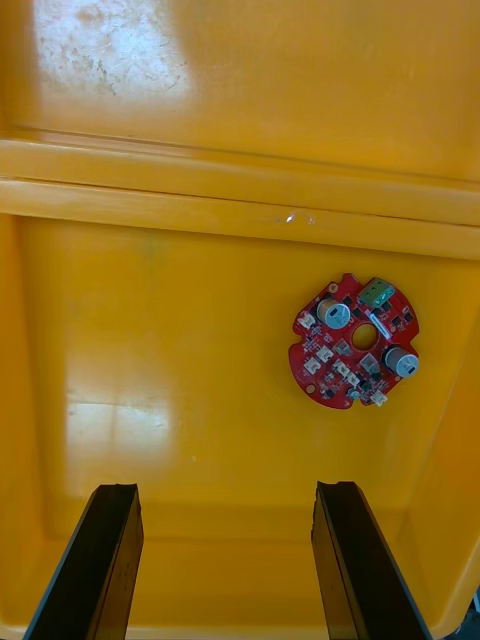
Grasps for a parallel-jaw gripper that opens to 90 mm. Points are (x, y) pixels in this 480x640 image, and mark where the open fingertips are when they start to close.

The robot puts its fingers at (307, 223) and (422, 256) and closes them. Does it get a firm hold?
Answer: No

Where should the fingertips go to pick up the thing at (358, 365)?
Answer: [[300, 396], [415, 331]]

